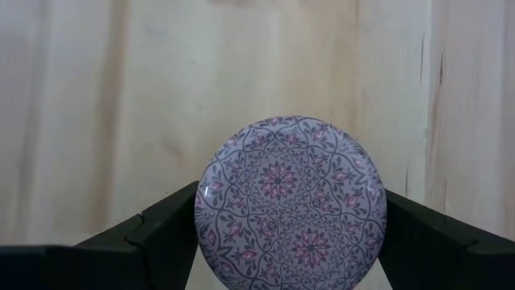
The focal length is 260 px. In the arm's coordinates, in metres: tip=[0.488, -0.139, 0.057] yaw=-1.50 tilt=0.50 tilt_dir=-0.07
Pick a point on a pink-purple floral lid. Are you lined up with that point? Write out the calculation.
Pink-purple floral lid: at (291, 200)
Spot straight below the gripper: (283, 193)
Error right in the picture: about -0.003 m
Error up in the picture: about -0.002 m
Picture right, in the arm's axes = (cos(yaw), sin(yaw)) = (cos(-1.50), sin(-1.50)) = (0.071, -0.997)
Picture up, in the arm's axes = (-sin(yaw), cos(yaw)) = (0.997, 0.071)
Move = error right * picture right + error up * picture up = -0.003 * (0.071, -0.997) + (-0.002) * (0.997, 0.071) = (-0.002, 0.003) m
New position = tip + move = (0.488, -0.139) + (-0.002, 0.003) = (0.486, -0.136) m
Length of the move = sqrt((-0.002)^2 + 0.003^2) = 0.004 m
Lined up (within 0.02 m)? 0.004 < 0.02, so yes
